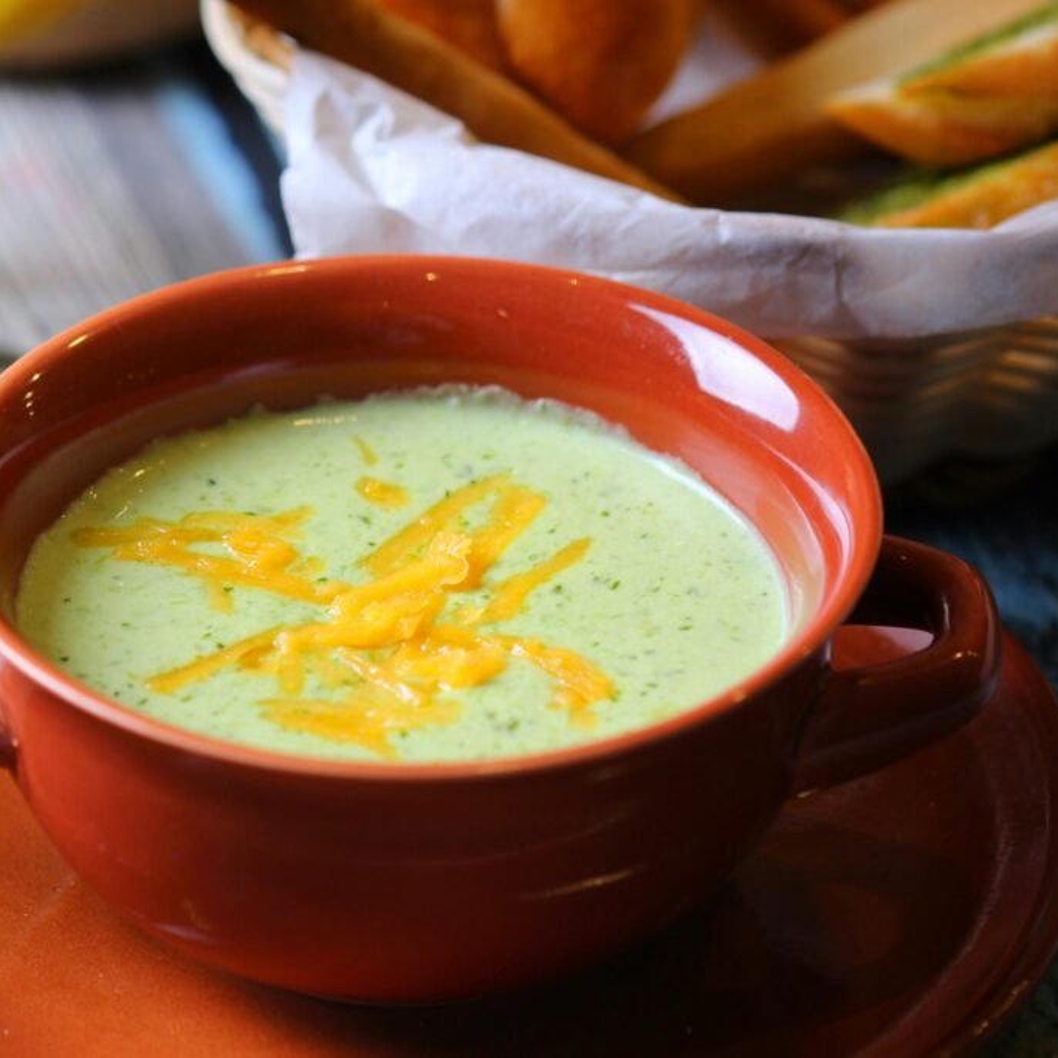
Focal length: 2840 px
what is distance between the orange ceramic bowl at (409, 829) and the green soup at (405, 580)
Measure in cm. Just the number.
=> 6.1
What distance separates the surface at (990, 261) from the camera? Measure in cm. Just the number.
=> 45.1
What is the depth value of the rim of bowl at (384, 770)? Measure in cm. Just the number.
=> 33.2
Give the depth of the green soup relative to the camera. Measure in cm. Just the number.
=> 39.1
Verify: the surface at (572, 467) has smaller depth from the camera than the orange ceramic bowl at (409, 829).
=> No
